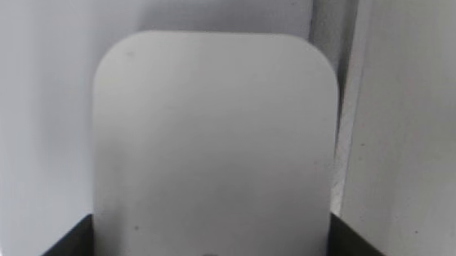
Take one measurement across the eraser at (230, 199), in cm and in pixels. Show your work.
Physical size ≈ 5.8 cm
Endpoints: (94, 197), (328, 202)
Size in the image = √((328 - 94)² + (202 - 197)²) = 234 px
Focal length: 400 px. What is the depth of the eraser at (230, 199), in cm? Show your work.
Distance = focal length · physical size / size in the image = 400 · 5.8 / 234 = 9.9 cm
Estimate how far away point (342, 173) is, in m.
0.15
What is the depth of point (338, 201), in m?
0.15
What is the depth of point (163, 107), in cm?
9.7
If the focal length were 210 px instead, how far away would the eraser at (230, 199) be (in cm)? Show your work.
Distance = focal length · physical size / size in the image = 210 · 5.8 / 234 = 5.2 cm
